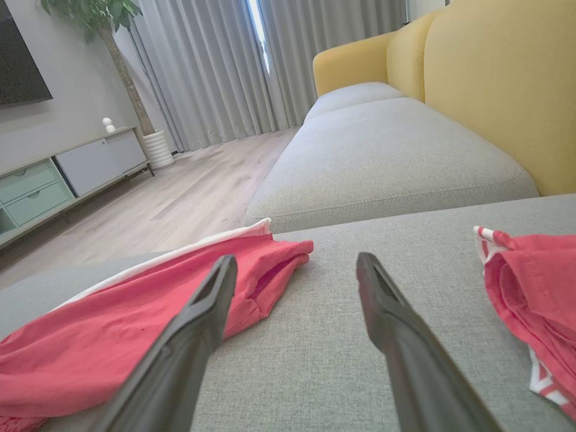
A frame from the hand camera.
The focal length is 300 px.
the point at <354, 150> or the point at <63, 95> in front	the point at <354, 150>
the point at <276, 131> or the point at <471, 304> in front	the point at <471, 304>
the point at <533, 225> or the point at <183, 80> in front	the point at <533, 225>
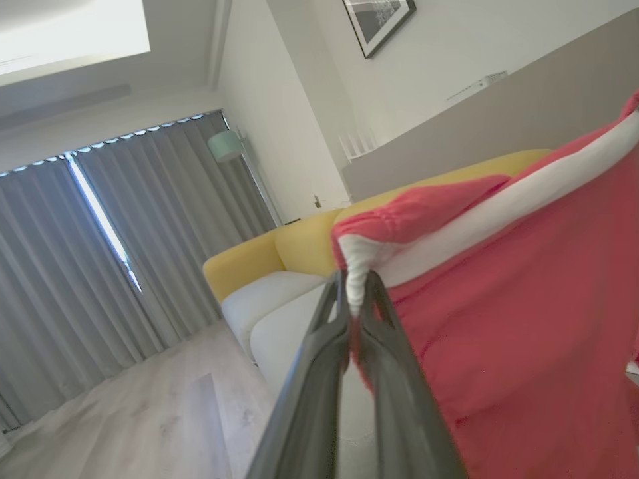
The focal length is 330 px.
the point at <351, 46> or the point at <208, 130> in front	the point at <351, 46>
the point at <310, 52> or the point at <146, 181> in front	the point at <310, 52>
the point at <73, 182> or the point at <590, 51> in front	the point at <590, 51>
